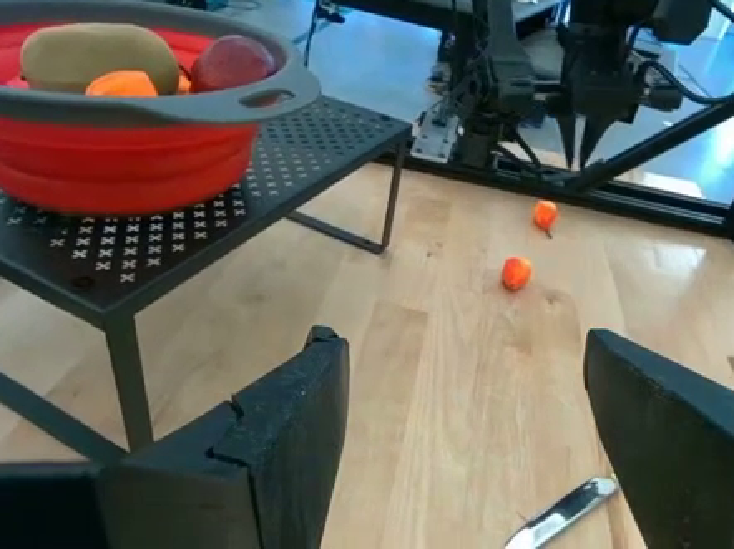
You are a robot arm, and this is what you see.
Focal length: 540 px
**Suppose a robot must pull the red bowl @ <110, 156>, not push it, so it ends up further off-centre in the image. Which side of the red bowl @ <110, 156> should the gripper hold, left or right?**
left

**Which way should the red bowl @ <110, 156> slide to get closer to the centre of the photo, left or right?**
right

